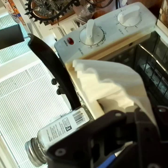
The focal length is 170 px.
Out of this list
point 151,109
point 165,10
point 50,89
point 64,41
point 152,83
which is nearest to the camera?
point 151,109

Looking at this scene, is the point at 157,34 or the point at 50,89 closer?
the point at 157,34

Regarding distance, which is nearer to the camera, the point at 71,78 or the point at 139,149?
the point at 139,149

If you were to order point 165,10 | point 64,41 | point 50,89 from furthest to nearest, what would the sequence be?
point 50,89, point 64,41, point 165,10

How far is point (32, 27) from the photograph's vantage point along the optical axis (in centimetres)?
205.9

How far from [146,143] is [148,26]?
0.826ft

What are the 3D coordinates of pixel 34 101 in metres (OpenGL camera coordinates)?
(-0.612, -0.217, -2.285)

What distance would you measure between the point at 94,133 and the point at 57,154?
0.91 inches

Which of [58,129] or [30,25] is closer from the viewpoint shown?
[58,129]

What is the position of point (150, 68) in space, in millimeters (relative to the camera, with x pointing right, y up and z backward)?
(148, 34, -366)

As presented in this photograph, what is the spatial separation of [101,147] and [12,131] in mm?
2370

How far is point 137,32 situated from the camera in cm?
28.1

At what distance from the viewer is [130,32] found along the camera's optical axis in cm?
28.1

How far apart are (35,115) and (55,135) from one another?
6.882ft

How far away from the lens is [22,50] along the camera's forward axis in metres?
2.370

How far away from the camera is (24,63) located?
7.695ft

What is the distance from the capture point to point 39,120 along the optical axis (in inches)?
88.57

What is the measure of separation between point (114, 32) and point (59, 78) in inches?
4.65

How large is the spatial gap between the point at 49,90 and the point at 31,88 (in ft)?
0.728

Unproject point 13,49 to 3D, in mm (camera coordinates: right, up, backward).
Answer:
(-895, 442, -2372)

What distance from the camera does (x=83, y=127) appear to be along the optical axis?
0.107 meters

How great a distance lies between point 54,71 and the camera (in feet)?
0.902

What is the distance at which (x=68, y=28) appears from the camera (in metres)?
1.939
